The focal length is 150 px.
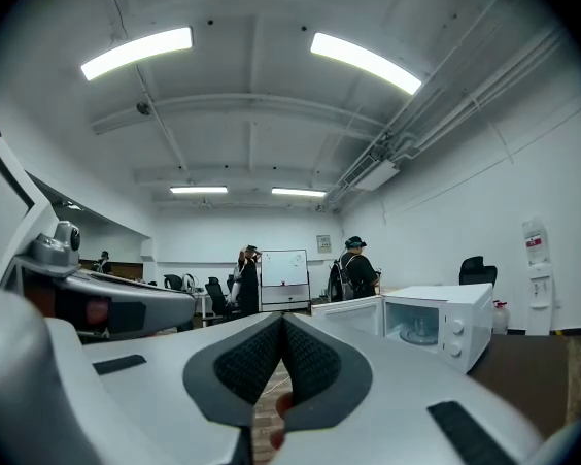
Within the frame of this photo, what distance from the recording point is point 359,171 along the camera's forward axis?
111.87 inches

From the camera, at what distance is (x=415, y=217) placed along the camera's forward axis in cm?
247.4

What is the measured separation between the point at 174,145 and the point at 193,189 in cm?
89.0

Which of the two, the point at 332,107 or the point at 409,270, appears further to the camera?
the point at 409,270

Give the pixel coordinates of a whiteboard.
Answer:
(283, 266)

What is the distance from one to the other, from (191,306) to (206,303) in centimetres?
407.6

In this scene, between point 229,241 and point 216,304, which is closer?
point 216,304

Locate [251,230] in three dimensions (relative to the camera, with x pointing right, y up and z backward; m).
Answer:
(-1.078, 0.062, -4.267)

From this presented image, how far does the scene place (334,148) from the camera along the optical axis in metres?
2.606

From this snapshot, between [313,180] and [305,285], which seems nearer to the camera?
[313,180]

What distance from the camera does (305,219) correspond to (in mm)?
4747

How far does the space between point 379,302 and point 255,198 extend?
157.39 inches

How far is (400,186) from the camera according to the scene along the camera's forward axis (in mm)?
2809

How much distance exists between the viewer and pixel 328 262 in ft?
14.995

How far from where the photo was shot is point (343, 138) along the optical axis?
8.766 feet

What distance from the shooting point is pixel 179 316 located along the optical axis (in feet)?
0.330

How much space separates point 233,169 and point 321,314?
348.8cm

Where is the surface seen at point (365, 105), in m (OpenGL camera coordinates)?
(1.230, 2.085, -2.038)
